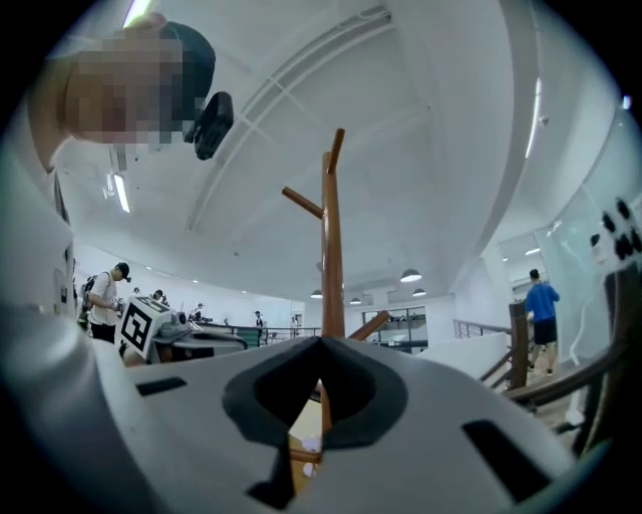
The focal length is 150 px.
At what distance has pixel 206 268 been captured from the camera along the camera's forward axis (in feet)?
12.315

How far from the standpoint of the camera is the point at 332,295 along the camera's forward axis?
0.669 feet

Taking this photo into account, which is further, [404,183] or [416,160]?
[404,183]

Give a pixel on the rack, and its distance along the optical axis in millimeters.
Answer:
(330, 262), 225 millimeters

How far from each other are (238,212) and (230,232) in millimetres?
932

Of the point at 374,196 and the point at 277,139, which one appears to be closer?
the point at 277,139

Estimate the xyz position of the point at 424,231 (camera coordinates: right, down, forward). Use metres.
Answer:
(2.655, -0.679, 3.459)

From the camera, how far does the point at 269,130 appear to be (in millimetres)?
1669

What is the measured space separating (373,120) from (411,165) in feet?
3.323

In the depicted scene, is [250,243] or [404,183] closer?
[404,183]

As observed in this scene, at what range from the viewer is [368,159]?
2.108 metres

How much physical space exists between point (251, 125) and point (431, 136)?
99.58 inches

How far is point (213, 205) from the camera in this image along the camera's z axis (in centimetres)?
281.5

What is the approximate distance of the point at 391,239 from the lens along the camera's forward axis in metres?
3.846

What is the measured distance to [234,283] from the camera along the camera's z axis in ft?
13.983

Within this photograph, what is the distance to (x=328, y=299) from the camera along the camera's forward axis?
20.3 centimetres

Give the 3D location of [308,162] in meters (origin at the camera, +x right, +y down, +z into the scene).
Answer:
(-0.224, -1.534, 2.190)

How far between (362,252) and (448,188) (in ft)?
9.055
